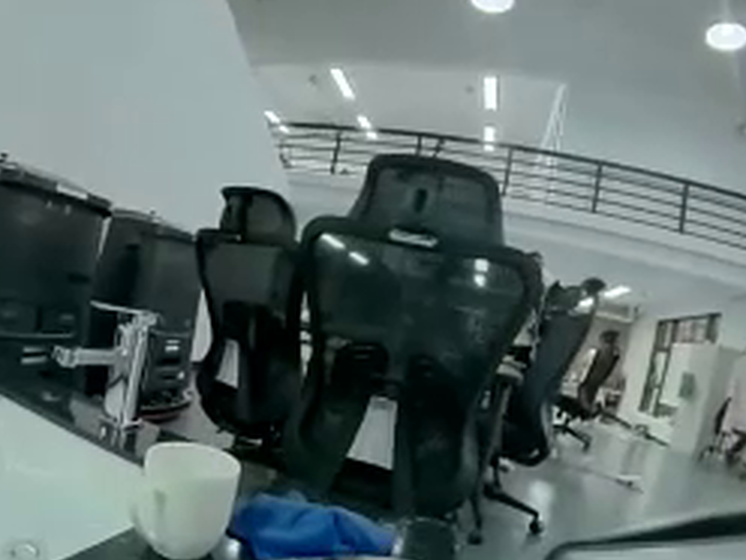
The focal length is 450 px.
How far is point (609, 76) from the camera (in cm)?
506.6
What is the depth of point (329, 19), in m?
5.38
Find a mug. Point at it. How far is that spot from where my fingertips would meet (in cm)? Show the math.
Where the fingertips would meet: at (361, 554), depth ≈ 11.0 cm
Mug: at (188, 495), depth ≈ 33.0 cm
Ahead = object depth − fingertip depth = 33.0 − 11.0 = 22.0 cm
Right of the fingertips ≈ -11.7 cm
Down from the fingertips ≈ 6.1 cm
Total distance = √(ahead² + right² + down²) = √(22.0² + (-11.7)² + 6.1²) = 25.7 cm
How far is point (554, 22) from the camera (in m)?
4.73
